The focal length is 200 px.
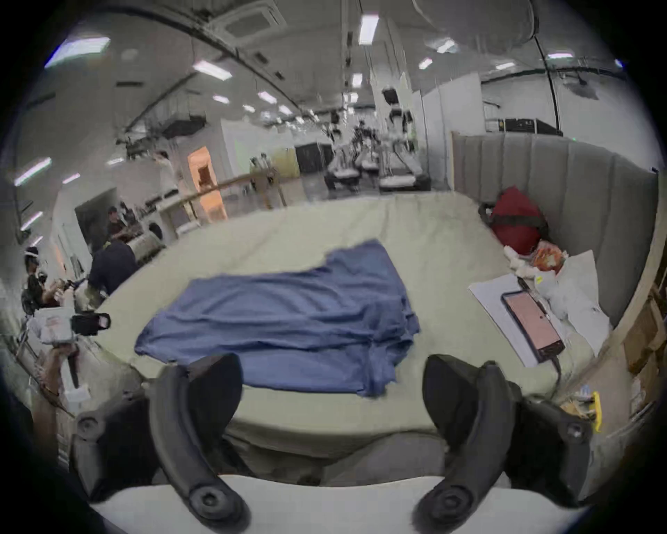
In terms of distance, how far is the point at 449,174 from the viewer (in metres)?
2.65

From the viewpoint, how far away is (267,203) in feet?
6.61

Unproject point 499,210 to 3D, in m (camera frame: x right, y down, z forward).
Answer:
(0.545, -0.188, 0.480)

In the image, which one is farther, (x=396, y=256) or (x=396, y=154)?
(x=396, y=154)

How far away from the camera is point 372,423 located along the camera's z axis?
190mm

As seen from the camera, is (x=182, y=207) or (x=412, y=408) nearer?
(x=412, y=408)

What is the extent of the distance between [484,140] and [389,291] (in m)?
0.82

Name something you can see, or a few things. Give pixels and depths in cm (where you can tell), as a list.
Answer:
- red bag (515,219)
- tablet (533,321)
- shirt (288,317): 35.5 cm

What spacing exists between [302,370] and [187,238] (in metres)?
1.42

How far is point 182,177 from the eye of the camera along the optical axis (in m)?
5.78

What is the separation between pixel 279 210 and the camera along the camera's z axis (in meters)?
1.20

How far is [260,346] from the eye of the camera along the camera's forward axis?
314 millimetres

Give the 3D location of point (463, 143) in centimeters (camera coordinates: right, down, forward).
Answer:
(67.6, -64.5, 74.3)

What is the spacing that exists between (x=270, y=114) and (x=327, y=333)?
9091 millimetres

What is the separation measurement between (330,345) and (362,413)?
0.12m

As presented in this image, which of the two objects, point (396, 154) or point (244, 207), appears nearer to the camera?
point (396, 154)

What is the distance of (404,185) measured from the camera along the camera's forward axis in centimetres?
223.8

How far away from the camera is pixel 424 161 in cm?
356.6
